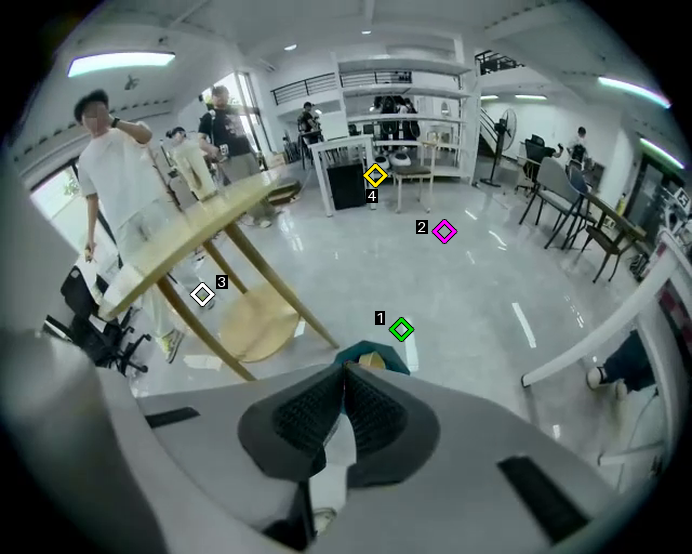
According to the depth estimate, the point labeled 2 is 1.28 m from the camera.
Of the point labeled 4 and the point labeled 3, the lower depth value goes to the point labeled 3.
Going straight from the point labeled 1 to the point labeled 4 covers 2.40 m.
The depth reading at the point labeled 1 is 0.77 m.
